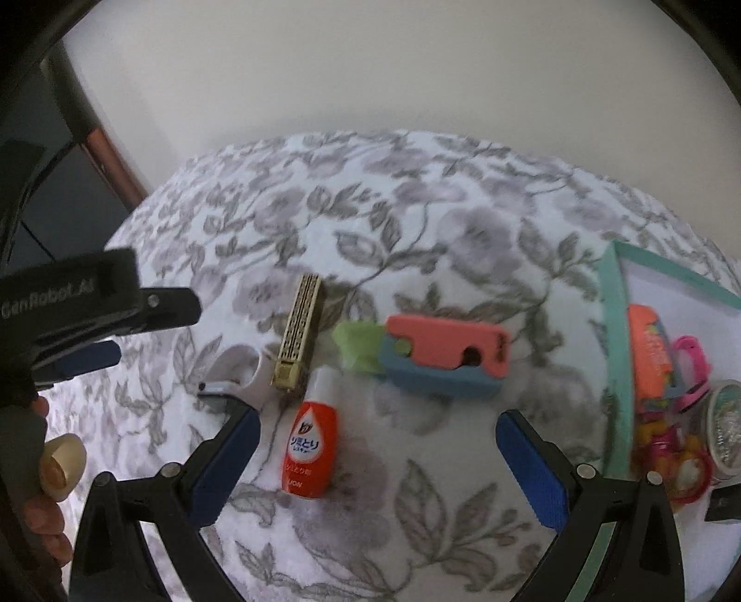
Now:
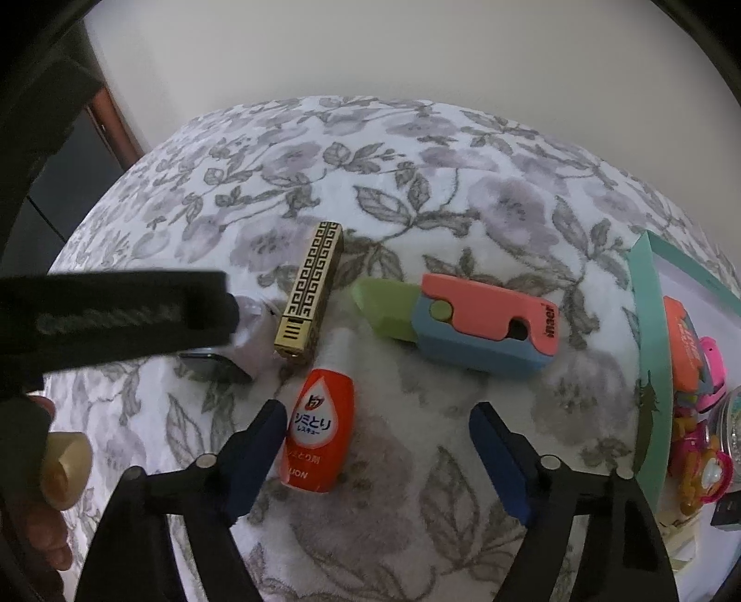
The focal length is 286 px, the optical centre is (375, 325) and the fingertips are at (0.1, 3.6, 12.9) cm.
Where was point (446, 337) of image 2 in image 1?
[408, 369]
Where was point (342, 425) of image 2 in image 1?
[328, 444]
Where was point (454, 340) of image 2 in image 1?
[415, 372]
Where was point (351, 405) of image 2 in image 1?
[334, 429]
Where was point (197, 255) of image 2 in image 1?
[204, 304]
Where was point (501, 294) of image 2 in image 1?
[456, 327]
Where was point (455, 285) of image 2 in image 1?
[414, 323]
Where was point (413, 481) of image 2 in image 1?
[388, 488]
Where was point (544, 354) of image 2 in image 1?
[496, 377]
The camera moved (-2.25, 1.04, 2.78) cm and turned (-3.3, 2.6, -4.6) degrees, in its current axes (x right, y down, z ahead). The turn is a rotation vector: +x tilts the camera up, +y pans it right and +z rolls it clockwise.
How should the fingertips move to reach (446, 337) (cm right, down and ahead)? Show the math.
Same point in image 1: (408, 369)
Lens distortion: small
Corrected for the turn = (408, 369) rotated by (3.3, -2.6, 4.6) degrees = (392, 354)
Disparity in x = 392 - 446 = -54 px
Pixels from centre = 392 - 375 = 17 px
Depth = (focal length * move right - pixels from centre * move ahead) / disparity = (286 * (-2.25) - 17 * 2.78) / (-54) = (-643.5 - 47.26) / (-54) = -690.76 / (-54) = 12.8 cm
Right of the camera = (x - centre x) * depth / focal length = (446 - 375) * 12.8 / 286 = 3.2 cm
Down from the camera = (y - centre y) * depth / focal length = (337 - 325) * 12.8 / 286 = 0.5 cm
Offset = (right, down, depth) - fingertips = (3.2, 0.5, 12.8) - (0.1, 3.6, 12.9) = (3.1, -3.1, -0.1) cm
Would the fingertips close on that exact spot? no
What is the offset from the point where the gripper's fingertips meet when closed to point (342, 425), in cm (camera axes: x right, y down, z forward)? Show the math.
Same point in image 1: (328, 444)
Lens distortion: too large to triangulate
Depth by eye: about 11.1 cm
Right of the camera: about -1.4 cm
Down from the camera: about 4.0 cm
Offset = (right, down, depth) - fingertips = (-1.4, 4.0, 11.1) - (0.1, 3.6, 12.9) = (-1.5, 0.4, -1.8) cm
Would the fingertips close on that exact spot? yes
